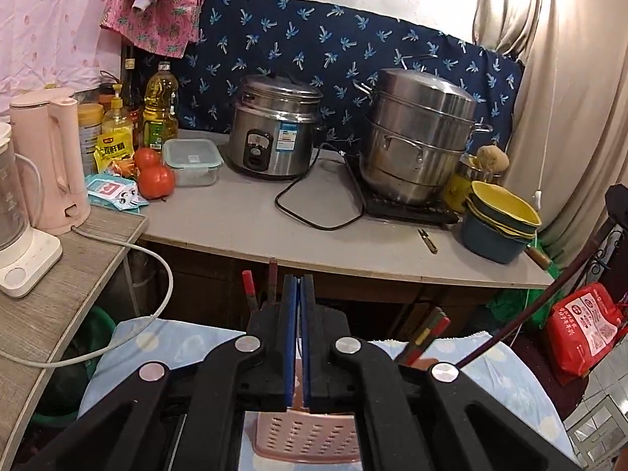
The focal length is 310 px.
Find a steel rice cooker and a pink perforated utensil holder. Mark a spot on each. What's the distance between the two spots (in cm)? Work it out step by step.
Steel rice cooker: at (277, 110), depth ≈ 75.8 cm
Pink perforated utensil holder: at (293, 435), depth ≈ 24.1 cm
Difference across the image ≈ 46.1 cm
Depth difference = 75.8 - 24.1 = 51.7 cm
Total distance = sqrt(difference across the image^2 + depth difference^2) = sqrt(46.1^2 + 51.7^2) = 69.3 cm
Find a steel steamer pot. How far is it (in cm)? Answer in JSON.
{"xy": [422, 126], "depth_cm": 66.7}
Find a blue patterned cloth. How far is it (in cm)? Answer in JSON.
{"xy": [327, 46], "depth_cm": 91.5}
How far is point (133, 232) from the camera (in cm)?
50.3
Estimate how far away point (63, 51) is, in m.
0.59
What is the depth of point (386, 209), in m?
0.76
